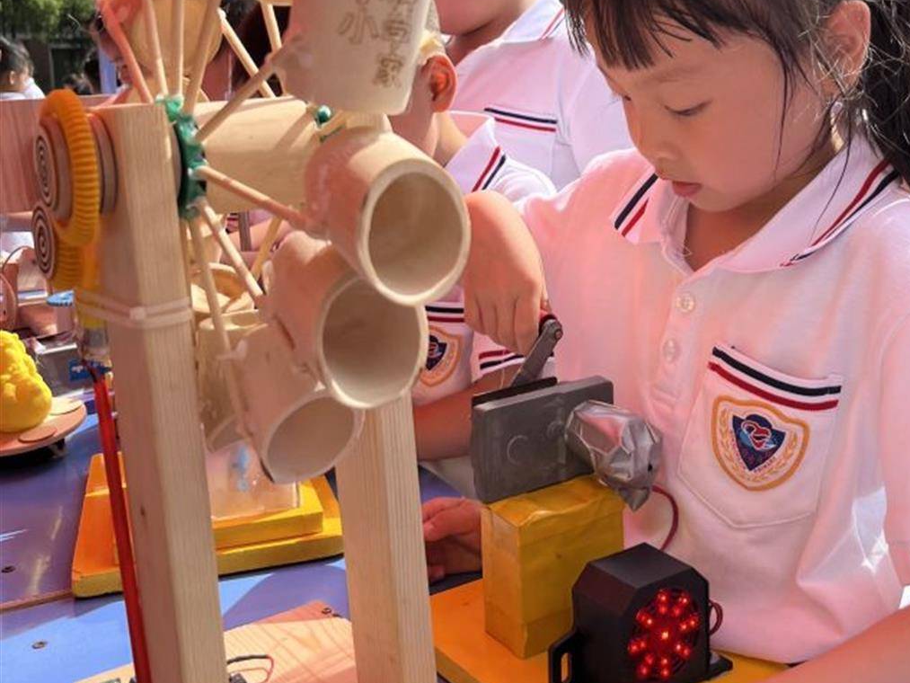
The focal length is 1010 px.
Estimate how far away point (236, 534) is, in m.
0.98
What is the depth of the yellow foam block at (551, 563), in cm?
76.3
